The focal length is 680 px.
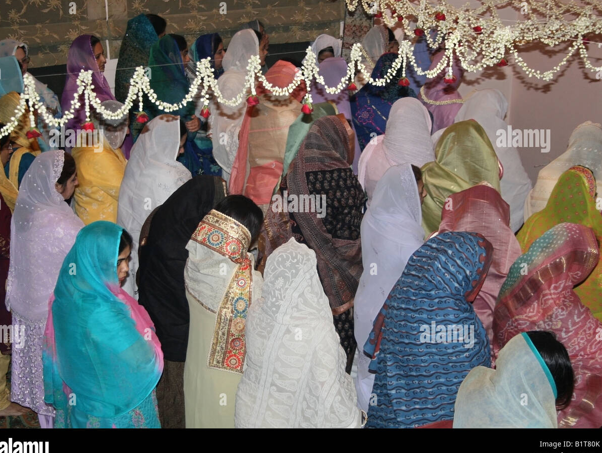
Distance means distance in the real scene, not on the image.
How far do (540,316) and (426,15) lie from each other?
7.14 feet

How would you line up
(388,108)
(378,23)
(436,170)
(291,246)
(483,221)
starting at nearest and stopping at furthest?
(291,246) → (483,221) → (436,170) → (388,108) → (378,23)

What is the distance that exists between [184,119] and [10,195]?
126 centimetres

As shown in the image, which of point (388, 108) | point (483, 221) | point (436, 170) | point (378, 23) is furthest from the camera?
point (378, 23)

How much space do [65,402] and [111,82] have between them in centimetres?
332

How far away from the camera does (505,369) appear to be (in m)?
2.19

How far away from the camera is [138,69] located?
10.8 feet

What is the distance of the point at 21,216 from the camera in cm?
332

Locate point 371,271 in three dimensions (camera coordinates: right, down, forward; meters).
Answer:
(0.33, 0.21, 3.18)

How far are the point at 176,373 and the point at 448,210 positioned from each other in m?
1.53

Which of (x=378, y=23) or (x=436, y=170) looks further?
(x=378, y=23)

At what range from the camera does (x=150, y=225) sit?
3.17 metres

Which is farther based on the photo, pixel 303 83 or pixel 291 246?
pixel 303 83

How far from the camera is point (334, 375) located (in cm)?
247

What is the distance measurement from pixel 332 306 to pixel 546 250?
3.52 ft

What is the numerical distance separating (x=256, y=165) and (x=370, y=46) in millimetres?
1732

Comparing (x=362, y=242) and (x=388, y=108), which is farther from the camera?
(x=388, y=108)

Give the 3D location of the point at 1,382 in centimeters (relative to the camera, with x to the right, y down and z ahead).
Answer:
(-165, 86, 374)

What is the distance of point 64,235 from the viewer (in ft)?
10.7

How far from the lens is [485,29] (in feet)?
12.3

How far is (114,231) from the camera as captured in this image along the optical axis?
2.67m

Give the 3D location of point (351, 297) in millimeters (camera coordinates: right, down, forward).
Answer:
(248, 351, 3354)

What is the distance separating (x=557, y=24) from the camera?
366 centimetres
